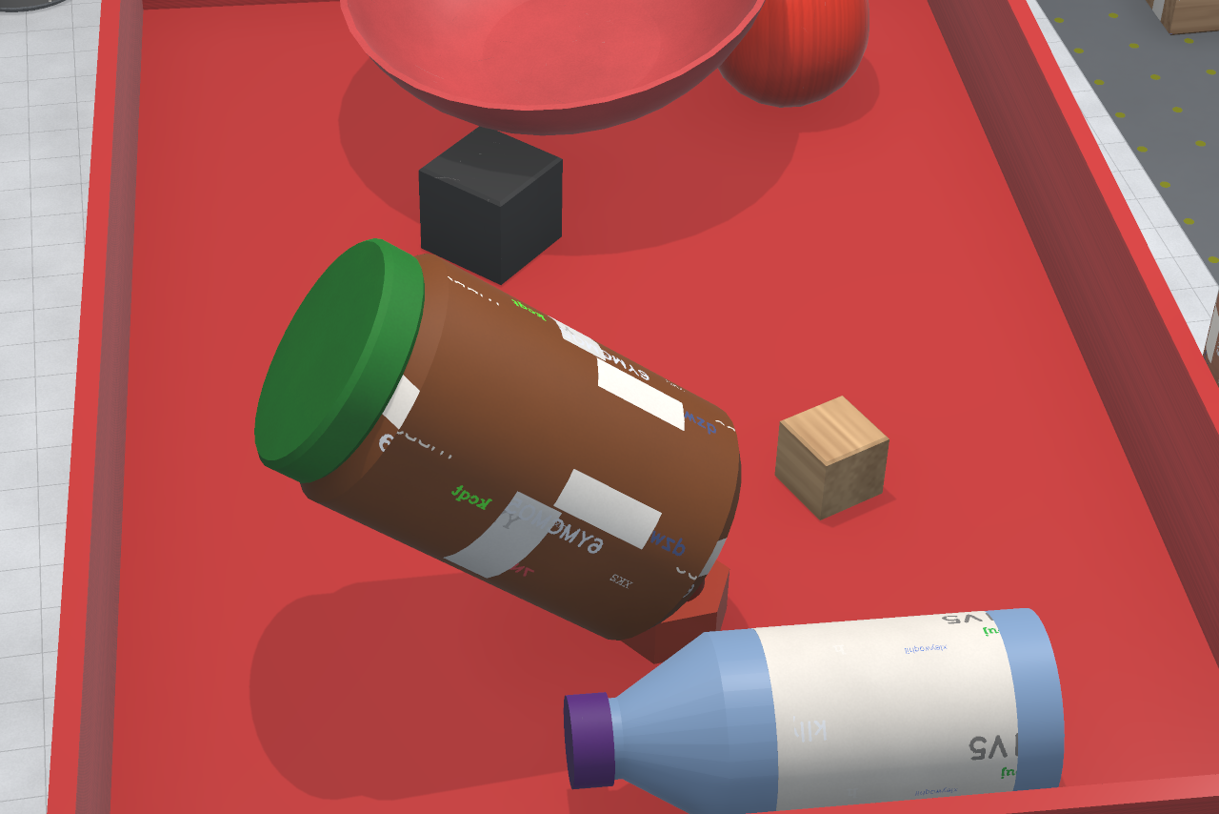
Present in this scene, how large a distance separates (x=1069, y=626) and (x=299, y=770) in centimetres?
27.8

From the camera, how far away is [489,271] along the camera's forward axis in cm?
99.3

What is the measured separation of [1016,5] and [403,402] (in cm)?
43.3

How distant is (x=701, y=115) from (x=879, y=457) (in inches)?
10.45

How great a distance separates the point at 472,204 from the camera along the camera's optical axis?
977mm

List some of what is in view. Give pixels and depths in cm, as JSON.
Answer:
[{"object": "jar", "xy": [499, 440], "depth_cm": 73.5}, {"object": "bottle", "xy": [832, 716], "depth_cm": 74.0}]

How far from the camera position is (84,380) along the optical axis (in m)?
0.831

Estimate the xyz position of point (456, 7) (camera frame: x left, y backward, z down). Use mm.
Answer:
(69, -1072, -180)

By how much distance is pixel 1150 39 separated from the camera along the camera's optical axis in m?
2.308

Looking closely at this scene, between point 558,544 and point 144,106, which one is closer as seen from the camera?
point 558,544

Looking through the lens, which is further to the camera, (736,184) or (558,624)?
(736,184)

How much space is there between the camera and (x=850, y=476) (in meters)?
0.884

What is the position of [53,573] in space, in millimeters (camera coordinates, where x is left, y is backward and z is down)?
(202, -864, 60)

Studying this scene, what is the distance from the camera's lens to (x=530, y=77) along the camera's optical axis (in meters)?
1.045

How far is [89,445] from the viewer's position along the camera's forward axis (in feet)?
2.641

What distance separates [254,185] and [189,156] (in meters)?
0.038

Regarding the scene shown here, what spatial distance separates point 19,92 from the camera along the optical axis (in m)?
1.102

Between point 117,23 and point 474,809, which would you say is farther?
point 117,23
